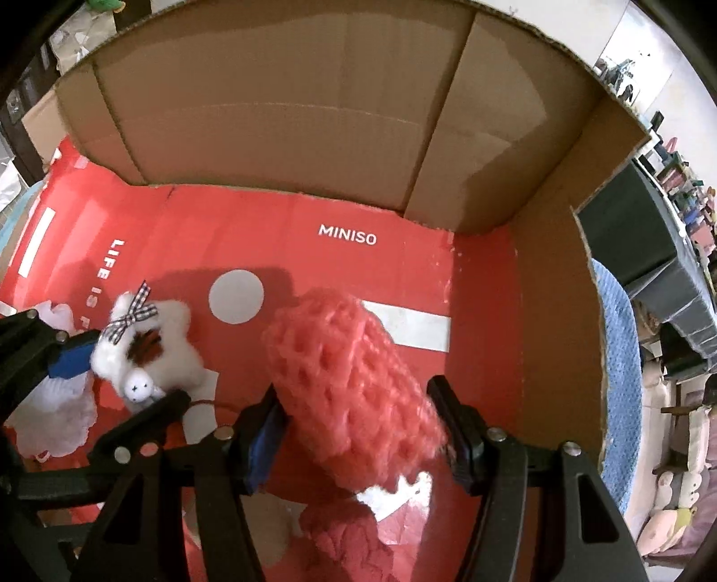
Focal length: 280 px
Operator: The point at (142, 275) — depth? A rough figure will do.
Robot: 13 cm
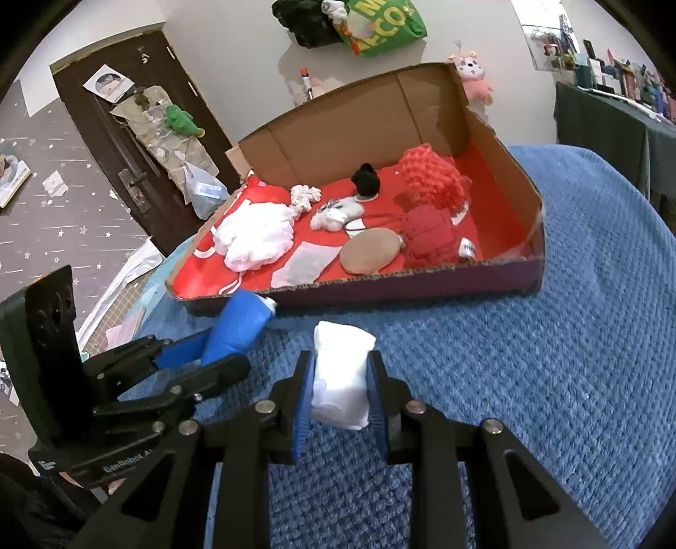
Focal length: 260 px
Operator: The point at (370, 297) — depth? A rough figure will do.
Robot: 17 cm
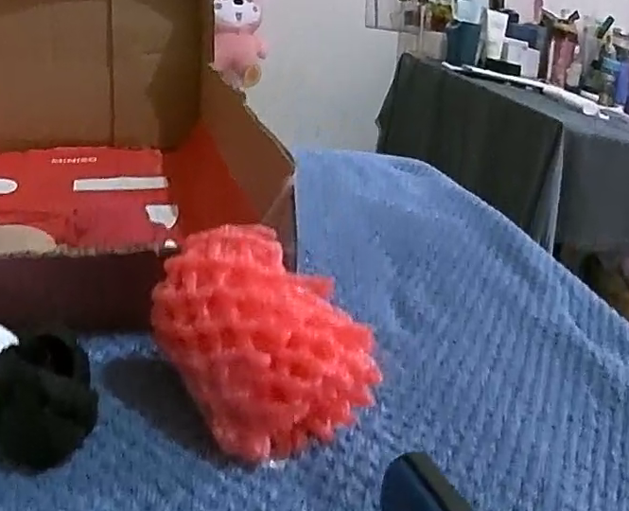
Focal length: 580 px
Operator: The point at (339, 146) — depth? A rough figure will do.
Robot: 147 cm
